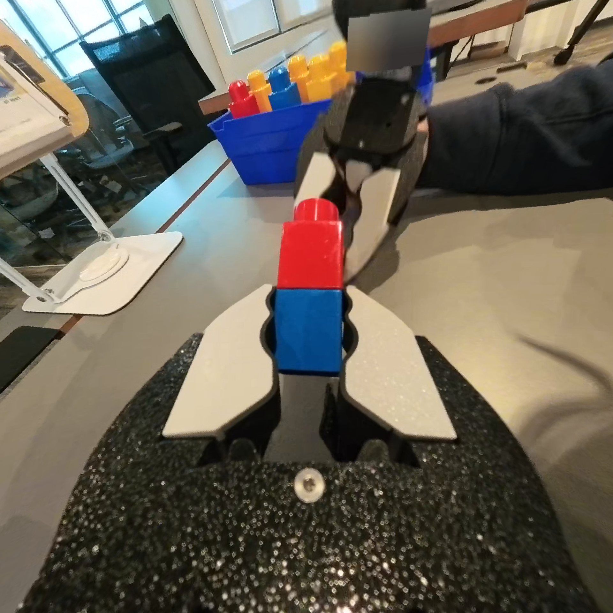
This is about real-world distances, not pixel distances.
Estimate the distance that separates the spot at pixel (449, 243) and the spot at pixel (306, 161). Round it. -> 15 cm
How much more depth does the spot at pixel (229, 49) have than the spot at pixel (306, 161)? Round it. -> 309 cm
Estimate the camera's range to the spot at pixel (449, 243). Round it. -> 24 cm
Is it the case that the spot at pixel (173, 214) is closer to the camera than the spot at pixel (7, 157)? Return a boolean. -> false
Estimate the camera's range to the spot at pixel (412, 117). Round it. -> 19 cm
